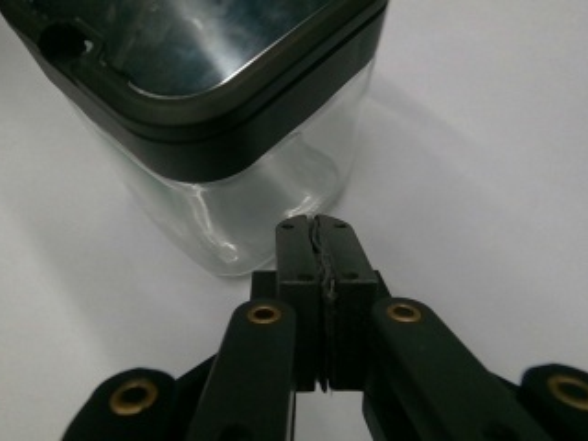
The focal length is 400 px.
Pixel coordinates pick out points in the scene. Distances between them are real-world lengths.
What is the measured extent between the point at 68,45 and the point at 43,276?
0.096 metres

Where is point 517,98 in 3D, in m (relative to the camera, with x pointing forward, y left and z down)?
(0.185, -0.101, -0.056)

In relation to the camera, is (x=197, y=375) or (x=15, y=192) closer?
(x=197, y=375)

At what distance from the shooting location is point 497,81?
19.0cm

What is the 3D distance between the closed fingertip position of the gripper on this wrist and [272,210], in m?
0.049

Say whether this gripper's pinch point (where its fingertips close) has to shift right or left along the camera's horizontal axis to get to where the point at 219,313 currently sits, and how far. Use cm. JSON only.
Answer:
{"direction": "left", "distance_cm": 3.0}

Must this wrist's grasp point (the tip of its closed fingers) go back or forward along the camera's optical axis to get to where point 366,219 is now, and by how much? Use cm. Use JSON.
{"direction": "forward", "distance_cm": 4.4}

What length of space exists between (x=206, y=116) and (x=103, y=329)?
0.320ft

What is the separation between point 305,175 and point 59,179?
4.12 inches

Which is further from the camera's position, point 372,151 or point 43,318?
point 372,151

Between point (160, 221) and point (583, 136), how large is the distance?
0.594 feet

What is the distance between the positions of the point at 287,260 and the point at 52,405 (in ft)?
0.329

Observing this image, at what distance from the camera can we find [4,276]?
0.144 metres

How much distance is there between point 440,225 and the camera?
0.156 meters

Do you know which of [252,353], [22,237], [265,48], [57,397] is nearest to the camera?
[252,353]

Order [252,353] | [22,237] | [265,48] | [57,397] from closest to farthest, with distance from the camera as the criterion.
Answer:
[252,353]
[265,48]
[57,397]
[22,237]

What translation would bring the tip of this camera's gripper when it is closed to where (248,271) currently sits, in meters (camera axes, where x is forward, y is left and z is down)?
(0.034, 0.020, 0.010)

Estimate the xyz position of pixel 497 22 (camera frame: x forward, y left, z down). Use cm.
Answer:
(20.9, -10.4, -10.2)

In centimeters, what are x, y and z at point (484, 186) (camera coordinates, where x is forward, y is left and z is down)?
(16.4, -7.6, -1.4)

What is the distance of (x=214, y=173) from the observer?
0.087 metres

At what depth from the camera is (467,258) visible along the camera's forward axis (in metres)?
0.150

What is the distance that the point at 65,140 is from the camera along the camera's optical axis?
0.571 feet

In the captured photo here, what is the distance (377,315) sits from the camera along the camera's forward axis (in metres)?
0.072

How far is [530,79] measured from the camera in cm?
19.0

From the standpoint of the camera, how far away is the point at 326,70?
0.303 ft

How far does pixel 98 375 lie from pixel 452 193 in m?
0.147

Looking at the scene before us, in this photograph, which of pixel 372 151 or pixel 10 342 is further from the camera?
pixel 372 151
